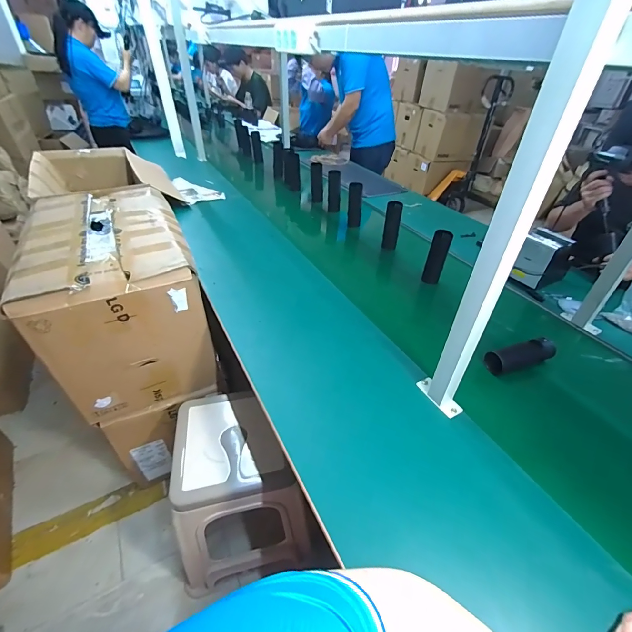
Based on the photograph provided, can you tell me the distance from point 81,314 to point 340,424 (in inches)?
24.88

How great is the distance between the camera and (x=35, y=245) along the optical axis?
0.912m

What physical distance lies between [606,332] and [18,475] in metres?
2.131

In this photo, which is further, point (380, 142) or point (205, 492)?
point (380, 142)

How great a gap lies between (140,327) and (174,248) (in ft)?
0.736

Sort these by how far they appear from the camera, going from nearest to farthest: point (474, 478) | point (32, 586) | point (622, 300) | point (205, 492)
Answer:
point (474, 478)
point (205, 492)
point (622, 300)
point (32, 586)

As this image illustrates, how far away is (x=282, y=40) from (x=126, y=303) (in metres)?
0.751

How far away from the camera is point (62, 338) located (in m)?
0.798

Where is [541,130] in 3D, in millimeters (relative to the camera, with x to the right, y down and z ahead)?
(257, -210, 359)

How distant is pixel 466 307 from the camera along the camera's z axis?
52.2 centimetres

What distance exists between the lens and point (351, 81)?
217.5cm

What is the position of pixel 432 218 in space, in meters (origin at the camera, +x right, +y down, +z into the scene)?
(0.541, -0.447, 1.485)

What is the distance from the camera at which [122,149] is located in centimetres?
178.4

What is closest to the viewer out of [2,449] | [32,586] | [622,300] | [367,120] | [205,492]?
[205,492]

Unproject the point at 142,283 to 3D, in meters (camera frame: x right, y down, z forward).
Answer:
(-0.407, -0.077, 0.812)

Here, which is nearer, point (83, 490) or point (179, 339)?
point (179, 339)

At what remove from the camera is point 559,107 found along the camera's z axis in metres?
0.339

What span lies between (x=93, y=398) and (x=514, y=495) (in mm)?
1014

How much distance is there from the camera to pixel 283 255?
1183mm

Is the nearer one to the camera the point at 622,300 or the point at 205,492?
the point at 205,492

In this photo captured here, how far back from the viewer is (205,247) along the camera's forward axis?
1188mm

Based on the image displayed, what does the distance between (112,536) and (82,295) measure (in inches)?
34.07

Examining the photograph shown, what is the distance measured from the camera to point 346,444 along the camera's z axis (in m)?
0.680
